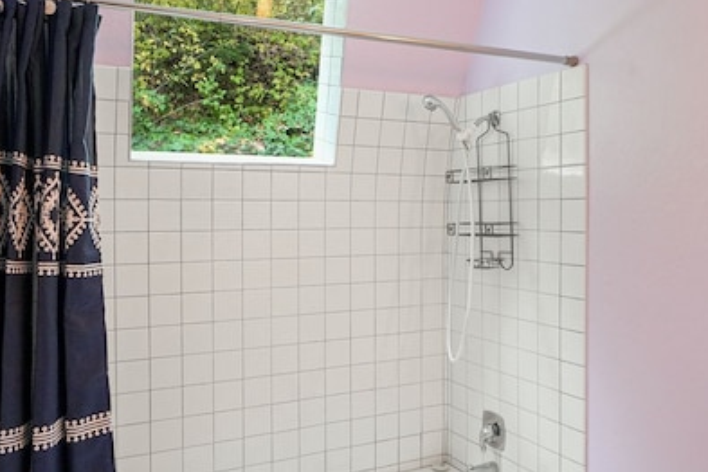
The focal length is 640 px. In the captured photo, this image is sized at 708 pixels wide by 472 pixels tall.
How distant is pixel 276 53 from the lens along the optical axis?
8.74ft

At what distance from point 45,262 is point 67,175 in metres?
0.20

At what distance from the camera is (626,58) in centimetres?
202

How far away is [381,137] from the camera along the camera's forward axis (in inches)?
110

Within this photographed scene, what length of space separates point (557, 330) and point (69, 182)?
1689 mm

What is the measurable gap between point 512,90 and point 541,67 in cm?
18

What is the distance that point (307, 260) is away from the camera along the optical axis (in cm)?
271

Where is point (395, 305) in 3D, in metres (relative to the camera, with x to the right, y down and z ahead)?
(0.19, 0.31, 2.89)

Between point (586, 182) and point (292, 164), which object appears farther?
point (292, 164)

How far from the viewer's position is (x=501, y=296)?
103 inches

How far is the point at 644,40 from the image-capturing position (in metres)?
1.96

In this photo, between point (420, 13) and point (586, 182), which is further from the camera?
point (420, 13)

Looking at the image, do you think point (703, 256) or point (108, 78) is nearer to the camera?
point (703, 256)

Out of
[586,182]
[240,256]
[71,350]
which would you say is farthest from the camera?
[240,256]

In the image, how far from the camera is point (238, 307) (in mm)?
2590

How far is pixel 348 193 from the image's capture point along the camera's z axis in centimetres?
276

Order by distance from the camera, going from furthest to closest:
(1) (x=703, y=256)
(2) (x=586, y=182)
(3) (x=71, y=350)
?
1. (2) (x=586, y=182)
2. (1) (x=703, y=256)
3. (3) (x=71, y=350)

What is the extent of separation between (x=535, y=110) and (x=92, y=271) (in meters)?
1.68

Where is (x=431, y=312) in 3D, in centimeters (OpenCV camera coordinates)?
(37, 36, 297)

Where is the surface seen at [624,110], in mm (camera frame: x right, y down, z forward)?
(885, -410, 2029)

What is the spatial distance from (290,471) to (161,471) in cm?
53

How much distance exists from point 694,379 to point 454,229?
1283mm

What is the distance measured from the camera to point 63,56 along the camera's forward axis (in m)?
1.52
